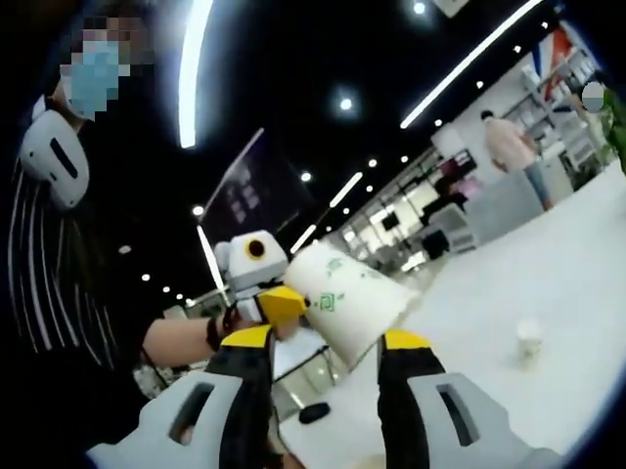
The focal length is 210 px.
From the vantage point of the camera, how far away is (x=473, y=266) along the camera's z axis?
765mm

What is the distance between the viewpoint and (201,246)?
3.64 metres

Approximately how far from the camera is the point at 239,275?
0.22m

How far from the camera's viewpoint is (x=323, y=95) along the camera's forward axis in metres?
2.27

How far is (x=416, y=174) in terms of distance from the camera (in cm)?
509.9

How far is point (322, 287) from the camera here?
0.13 meters

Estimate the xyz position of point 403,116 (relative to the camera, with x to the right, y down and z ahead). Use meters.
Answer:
(1.557, -2.374, 3.344)

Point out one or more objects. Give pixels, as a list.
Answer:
- tabletop (548, 283)

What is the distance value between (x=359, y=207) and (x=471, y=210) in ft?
16.84

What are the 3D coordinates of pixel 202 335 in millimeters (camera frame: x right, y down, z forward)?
(-198, 161, 271)

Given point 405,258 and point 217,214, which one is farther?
point 405,258

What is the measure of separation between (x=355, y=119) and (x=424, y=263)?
141.99 inches

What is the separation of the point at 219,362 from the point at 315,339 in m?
0.67

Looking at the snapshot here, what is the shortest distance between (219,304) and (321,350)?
17.601ft

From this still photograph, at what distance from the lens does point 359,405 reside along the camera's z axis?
385 mm

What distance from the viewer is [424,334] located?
1.830ft

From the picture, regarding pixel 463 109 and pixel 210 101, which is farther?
pixel 463 109
